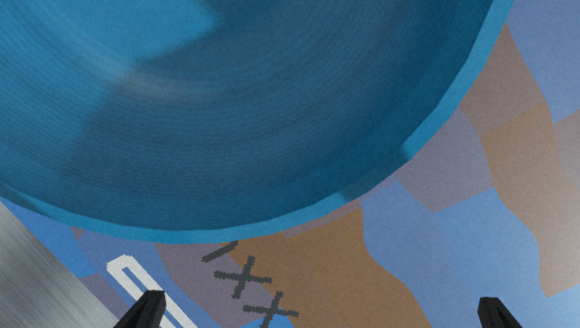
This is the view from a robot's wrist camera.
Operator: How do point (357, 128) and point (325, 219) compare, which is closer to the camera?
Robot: point (357, 128)
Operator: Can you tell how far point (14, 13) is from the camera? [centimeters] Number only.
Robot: 11.1
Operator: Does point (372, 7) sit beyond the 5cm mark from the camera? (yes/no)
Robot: Yes.
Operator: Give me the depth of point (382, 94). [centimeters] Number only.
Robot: 10.2
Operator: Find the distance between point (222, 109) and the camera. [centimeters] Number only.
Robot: 11.7
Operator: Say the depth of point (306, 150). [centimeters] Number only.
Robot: 10.9
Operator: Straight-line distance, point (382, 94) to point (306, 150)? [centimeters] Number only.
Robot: 1.8
